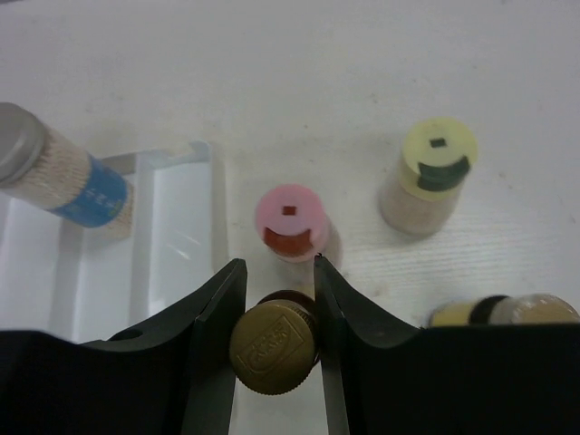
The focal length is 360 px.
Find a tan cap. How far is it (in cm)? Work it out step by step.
Location: (273, 344)
Endpoints: (273, 300), (273, 394)
Size in pixels = 394 - 300 = 94 px
Real size ≈ 2.7 cm
Depth = focal length × real size / size in pixels = 360 × 2.7 / 94 = 10.3 cm
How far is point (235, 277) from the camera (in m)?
0.124
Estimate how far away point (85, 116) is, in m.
0.430
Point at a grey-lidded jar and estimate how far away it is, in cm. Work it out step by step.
Location: (49, 172)
Endpoints: (38, 207), (79, 148)
Size in pixels = √((79 - 38)² + (207 - 148)²) = 72 px
Real size ≈ 5.5 cm
Depth = focal length × real size / size in pixels = 360 × 5.5 / 72 = 27.5 cm
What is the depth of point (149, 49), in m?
0.446
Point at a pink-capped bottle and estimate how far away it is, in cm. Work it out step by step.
Location: (294, 227)
Endpoints: (269, 248), (326, 216)
Size in pixels = √((326 - 269)² + (248 - 216)²) = 65 px
Real size ≈ 4.2 cm
Depth = focal length × real size / size in pixels = 360 × 4.2 / 65 = 23.3 cm
